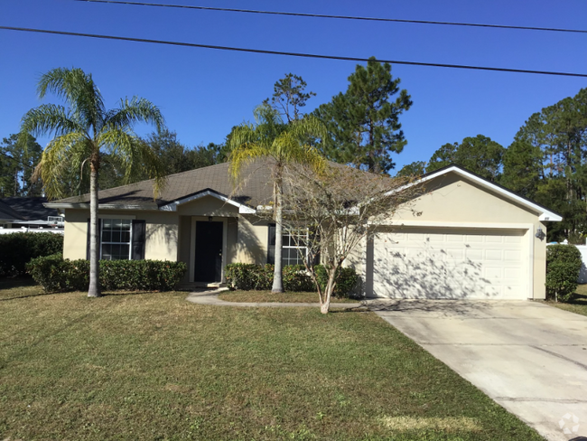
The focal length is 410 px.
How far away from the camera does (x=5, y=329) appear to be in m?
7.74

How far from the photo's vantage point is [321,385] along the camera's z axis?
5348 millimetres

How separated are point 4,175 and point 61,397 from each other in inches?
2468

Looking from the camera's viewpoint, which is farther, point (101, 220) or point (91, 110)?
point (101, 220)

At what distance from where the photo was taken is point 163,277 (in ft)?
38.9

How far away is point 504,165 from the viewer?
36.5 m

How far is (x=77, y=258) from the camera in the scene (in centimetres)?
1289

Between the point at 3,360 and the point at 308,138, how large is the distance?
795cm

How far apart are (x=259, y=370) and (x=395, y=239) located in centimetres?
739

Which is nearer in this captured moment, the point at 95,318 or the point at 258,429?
the point at 258,429

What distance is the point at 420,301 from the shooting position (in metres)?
11.8

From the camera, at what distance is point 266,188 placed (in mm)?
14133

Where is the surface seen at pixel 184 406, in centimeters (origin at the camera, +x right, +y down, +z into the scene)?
(-123, 209, 465)

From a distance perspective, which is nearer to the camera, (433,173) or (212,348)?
(212,348)

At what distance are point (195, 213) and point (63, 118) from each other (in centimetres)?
433

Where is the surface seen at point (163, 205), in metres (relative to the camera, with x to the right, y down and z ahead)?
(-3.89, -0.45, 12.35)

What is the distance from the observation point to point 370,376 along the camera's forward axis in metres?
5.69

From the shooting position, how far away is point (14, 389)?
4980 millimetres

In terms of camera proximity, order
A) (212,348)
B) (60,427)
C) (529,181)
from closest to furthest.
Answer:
(60,427) → (212,348) → (529,181)

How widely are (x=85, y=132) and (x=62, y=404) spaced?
26.0 ft

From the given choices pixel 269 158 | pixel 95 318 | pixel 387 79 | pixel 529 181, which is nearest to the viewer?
pixel 95 318

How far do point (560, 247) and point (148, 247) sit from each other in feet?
42.1

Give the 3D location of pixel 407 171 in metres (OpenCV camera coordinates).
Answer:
(3.48, -1.50, 12.55)
